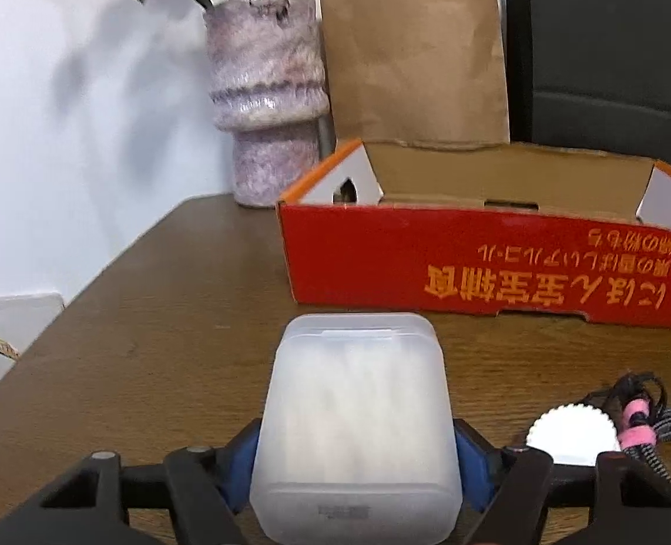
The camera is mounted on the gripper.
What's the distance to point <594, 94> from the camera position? approximately 388 mm
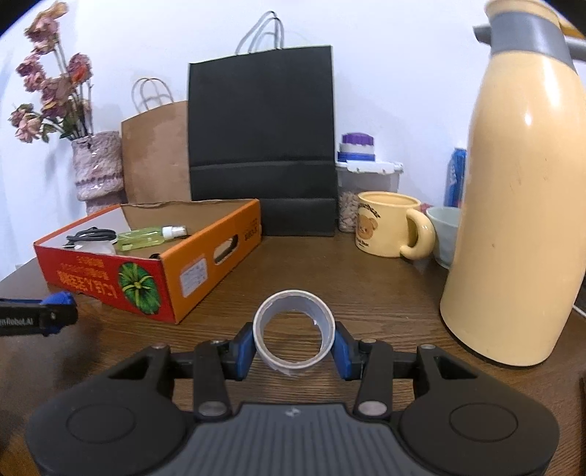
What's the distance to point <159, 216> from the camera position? approximately 466 mm
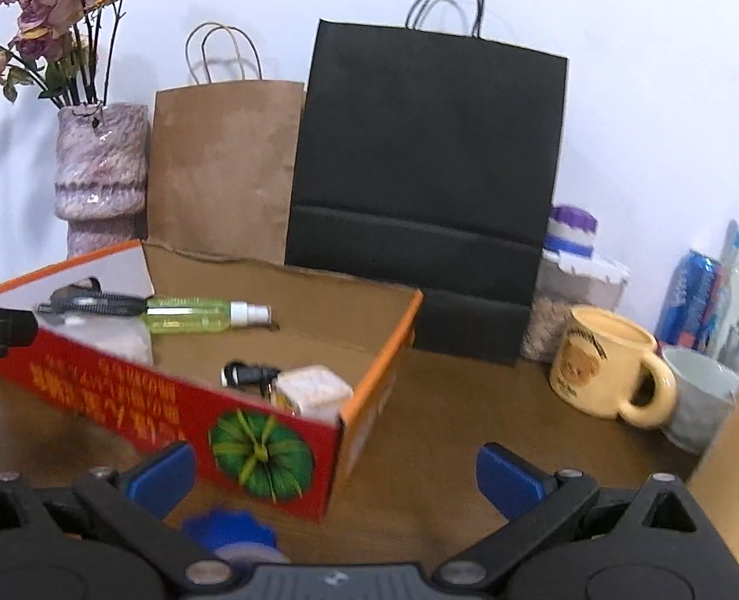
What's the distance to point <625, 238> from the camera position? approximately 499 mm
